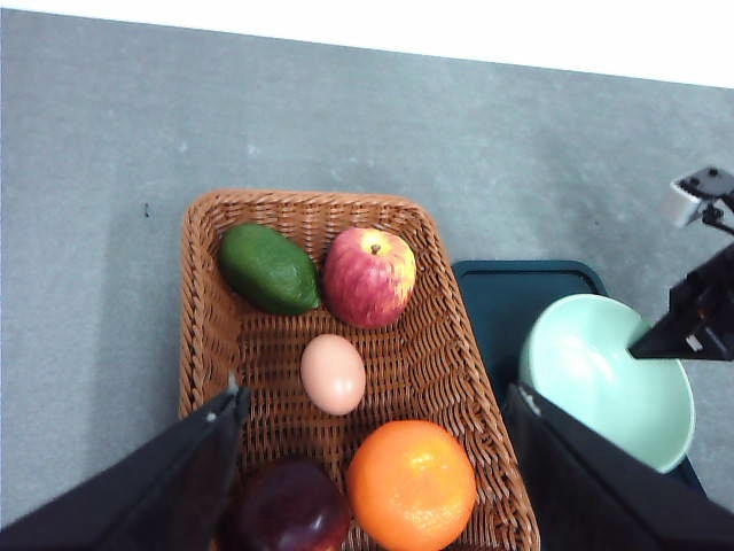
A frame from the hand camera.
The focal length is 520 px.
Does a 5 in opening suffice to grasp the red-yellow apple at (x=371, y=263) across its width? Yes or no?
yes
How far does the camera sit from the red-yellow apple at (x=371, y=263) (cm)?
37 cm
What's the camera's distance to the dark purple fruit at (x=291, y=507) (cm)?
28 cm
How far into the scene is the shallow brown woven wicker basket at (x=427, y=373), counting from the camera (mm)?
394 mm
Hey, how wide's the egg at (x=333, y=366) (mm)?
44 mm
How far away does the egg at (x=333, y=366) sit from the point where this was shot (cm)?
35 cm
